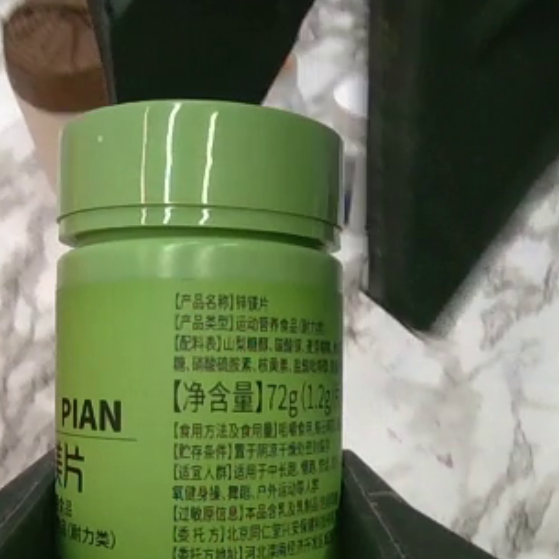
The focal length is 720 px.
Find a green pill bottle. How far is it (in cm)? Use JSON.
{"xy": [200, 274], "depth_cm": 10.1}
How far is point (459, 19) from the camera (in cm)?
8.5
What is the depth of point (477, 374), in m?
0.406
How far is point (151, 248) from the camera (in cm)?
10.1
